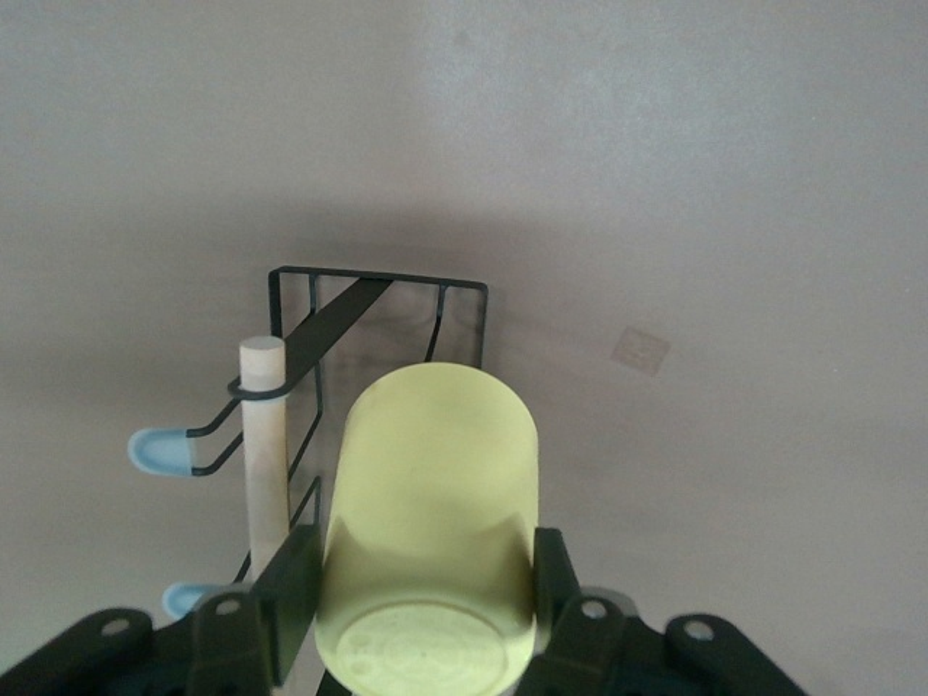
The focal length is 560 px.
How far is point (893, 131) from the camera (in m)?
0.290
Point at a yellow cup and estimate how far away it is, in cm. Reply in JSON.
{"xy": [427, 605], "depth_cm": 12.7}
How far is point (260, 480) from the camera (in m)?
0.185
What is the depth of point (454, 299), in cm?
33.8
